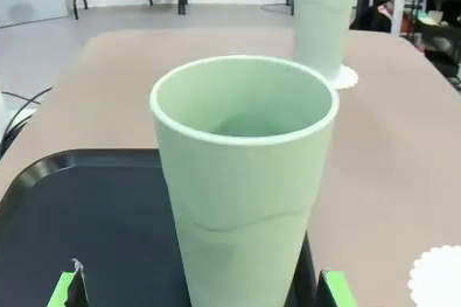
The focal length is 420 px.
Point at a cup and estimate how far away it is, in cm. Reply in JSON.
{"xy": [248, 197], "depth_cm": 17.4}
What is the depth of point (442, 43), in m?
2.447
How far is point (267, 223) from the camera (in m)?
0.187
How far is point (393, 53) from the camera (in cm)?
65.0
